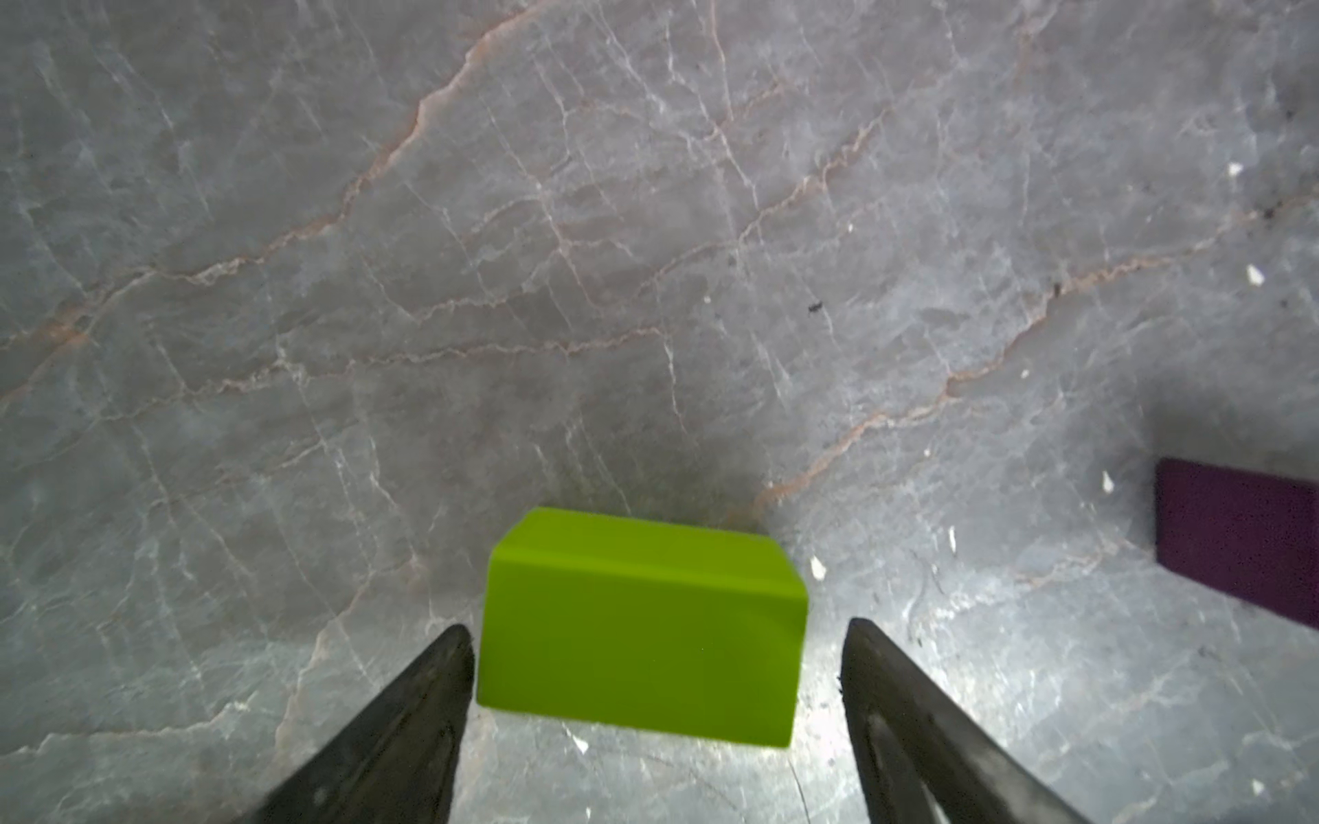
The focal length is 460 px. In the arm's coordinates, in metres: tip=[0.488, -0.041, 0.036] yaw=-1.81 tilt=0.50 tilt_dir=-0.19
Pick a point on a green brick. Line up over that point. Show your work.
Green brick: pixel (643, 627)
Where the gripper would land: (658, 654)
Error right in the image ≈ -0.002 m
Error up in the image ≈ 0.012 m
Image right, in the arm's axes = (cos(yaw), sin(yaw)) = (cos(-1.81), sin(-1.81)) = (-0.237, -0.972)
Image up, in the arm's axes = (-sin(yaw), cos(yaw)) = (0.972, -0.237)
Move = error right × image right + error up × image up = -0.002 × (-0.237, -0.972) + 0.012 × (0.972, -0.237) = (0.012, -0.001) m
Target = tip + move = (0.488, -0.041) + (0.012, -0.001) = (0.500, -0.042) m
Distance to move = √(0.012² + (-0.001)²) = 0.012 m
Lined up already (within 0.02 m)? 0.012 < 0.02, so yes
